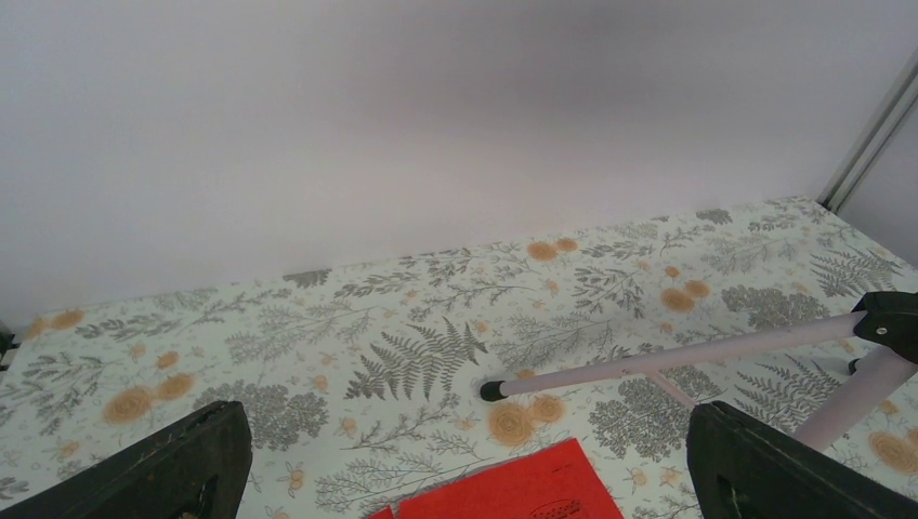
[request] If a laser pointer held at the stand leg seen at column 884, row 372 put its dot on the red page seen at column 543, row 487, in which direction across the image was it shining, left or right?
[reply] left
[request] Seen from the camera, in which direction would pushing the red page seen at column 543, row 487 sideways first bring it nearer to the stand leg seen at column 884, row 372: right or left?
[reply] right
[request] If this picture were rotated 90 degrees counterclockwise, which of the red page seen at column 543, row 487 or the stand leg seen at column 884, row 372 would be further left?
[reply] the stand leg
